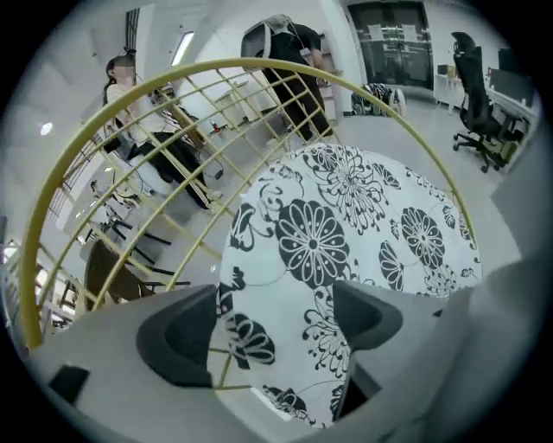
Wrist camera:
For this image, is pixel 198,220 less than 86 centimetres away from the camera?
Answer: no
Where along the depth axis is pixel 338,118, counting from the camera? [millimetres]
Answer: about 1413 millimetres
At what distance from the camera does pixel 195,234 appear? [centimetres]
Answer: about 113.1 centimetres
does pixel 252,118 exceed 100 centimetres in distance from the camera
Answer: yes
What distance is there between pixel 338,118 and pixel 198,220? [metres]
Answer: about 2.157 metres
